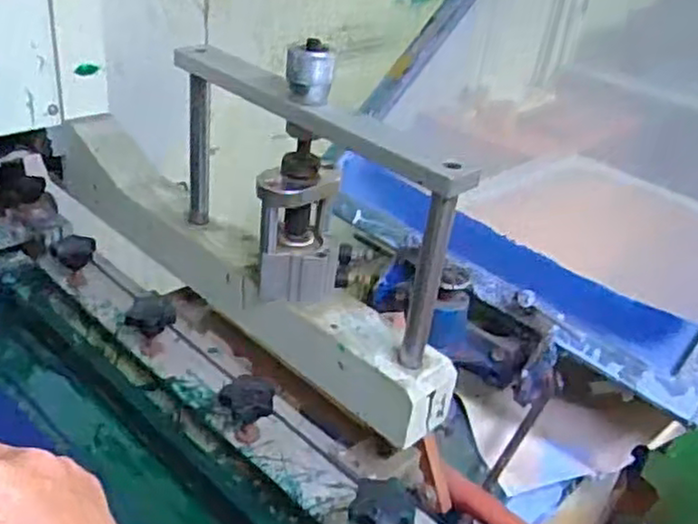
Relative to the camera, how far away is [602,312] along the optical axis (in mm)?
1078

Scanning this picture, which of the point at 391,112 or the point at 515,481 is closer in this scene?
the point at 515,481

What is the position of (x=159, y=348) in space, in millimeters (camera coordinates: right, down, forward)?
(-190, 87, 708)

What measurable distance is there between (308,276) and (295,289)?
0.02 metres

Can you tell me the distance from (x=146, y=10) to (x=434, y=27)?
1.947 feet

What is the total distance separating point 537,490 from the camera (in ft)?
3.76

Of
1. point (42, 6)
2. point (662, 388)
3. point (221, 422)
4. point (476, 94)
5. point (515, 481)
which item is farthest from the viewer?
point (476, 94)

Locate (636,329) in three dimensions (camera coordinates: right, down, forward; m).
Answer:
(0.424, 0.099, 1.041)

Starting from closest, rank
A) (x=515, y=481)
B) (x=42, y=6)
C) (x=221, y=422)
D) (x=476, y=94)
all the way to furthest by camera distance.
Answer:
(x=221, y=422), (x=42, y=6), (x=515, y=481), (x=476, y=94)

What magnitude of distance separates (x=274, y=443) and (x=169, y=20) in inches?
45.34

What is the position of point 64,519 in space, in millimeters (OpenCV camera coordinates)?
(-127, 115, 315)

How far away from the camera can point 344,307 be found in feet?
2.15

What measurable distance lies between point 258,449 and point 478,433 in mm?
617

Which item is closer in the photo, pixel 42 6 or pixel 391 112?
pixel 42 6

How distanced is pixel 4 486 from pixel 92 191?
1.966 ft

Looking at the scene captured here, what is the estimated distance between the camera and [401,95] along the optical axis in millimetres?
1436

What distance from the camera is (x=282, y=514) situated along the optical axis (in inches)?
23.14

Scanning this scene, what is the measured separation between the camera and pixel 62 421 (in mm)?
695

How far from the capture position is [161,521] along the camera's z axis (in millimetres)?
640

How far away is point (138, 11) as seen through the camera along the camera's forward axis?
1.45 metres

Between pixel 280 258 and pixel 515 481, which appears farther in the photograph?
pixel 515 481

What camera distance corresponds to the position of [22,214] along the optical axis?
88.1 centimetres

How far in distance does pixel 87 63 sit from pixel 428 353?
1.827 ft
